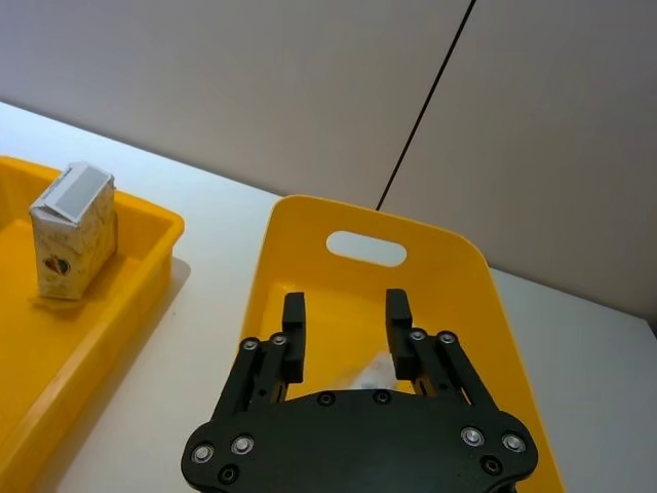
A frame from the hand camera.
* **lens-to-spot at pixel <339, 371> distance:** 38.2 centimetres
* **depth difference (the spot at pixel <600, 307> farther than the spot at pixel <566, 138>):** 14.3 centimetres
* **distance to the spot at pixel <594, 287> minus distance to the spot at pixel <237, 396>:** 43.0 centimetres
* **depth reading for the spot at pixel <454, 22>:** 38.6 centimetres
* **the spot at pixel <358, 178> depth estimate:** 51.8 centimetres
